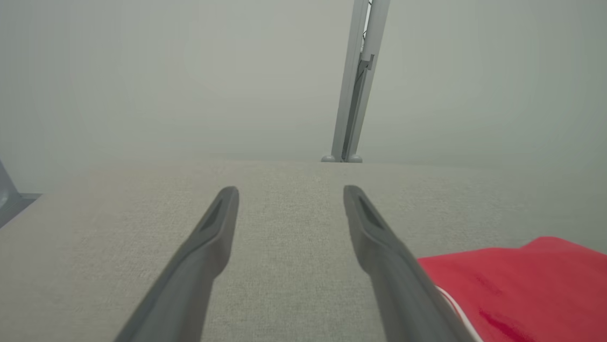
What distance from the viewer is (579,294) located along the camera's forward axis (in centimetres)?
21.1

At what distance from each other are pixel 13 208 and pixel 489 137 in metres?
1.40

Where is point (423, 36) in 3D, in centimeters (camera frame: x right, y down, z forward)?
(27.2, -30.6, 59.9)

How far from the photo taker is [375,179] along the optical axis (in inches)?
15.39

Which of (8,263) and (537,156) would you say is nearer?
(8,263)

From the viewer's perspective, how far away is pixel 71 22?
0.54m

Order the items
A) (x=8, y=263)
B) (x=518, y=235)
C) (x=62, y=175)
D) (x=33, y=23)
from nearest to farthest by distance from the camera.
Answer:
(x=8, y=263) < (x=518, y=235) < (x=33, y=23) < (x=62, y=175)

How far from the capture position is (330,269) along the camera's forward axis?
236 mm

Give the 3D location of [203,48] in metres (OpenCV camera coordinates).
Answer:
(-0.222, -0.273, 0.581)

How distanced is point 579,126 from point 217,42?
98.3cm

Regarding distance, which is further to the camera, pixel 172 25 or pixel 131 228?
pixel 172 25

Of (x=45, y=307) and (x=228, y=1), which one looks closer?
(x=45, y=307)

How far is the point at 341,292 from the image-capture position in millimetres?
218

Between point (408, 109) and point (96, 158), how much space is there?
2.805 ft

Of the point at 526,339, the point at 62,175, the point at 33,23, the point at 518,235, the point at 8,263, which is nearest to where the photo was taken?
the point at 526,339

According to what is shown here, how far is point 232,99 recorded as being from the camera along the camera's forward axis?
64.0 cm

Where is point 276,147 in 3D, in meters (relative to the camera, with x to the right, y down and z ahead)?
(-0.071, -0.063, 0.714)

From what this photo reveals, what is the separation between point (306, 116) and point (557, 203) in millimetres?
503

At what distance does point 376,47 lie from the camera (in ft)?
2.00

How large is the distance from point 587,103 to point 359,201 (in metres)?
0.96

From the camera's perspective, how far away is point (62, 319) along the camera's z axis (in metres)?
0.18

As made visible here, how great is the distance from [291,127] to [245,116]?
0.12 m

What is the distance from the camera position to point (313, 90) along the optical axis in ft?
2.11
